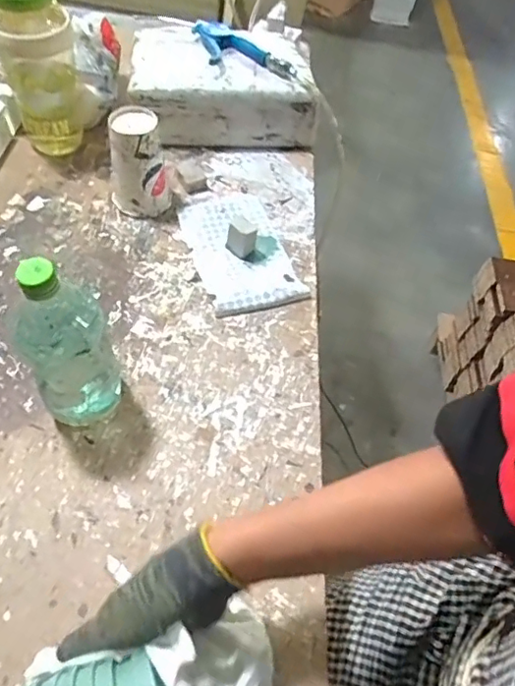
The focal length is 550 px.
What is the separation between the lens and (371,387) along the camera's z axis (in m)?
1.692

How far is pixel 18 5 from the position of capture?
0.725 metres

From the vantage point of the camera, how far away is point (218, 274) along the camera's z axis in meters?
0.735

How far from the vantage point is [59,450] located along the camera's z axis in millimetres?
577

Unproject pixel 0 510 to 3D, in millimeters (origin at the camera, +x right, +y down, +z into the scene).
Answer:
(-251, 164, 535)

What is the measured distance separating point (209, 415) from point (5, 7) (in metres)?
0.601

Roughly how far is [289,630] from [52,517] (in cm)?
24.8

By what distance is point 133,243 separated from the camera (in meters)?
0.774

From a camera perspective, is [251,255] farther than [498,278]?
No

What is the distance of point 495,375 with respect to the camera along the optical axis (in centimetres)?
135.6

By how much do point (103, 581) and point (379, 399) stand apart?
127.0 centimetres

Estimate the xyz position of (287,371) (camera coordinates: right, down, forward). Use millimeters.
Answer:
(36, 33, 655)

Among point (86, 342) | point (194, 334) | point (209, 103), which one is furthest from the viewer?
point (209, 103)

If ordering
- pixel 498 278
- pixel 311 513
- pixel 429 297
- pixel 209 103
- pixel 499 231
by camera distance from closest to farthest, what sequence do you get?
pixel 311 513 < pixel 209 103 < pixel 498 278 < pixel 429 297 < pixel 499 231

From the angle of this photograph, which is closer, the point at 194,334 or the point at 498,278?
the point at 194,334

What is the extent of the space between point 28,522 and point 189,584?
0.235 metres

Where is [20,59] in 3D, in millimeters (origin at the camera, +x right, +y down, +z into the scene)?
(-326, -389, 753)

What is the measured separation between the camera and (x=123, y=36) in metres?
1.256

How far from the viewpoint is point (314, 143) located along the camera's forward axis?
0.944 m

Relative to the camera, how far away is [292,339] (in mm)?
685

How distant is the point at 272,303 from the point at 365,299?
1.552 meters

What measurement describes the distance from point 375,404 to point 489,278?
1.613ft

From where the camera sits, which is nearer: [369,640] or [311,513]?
[311,513]
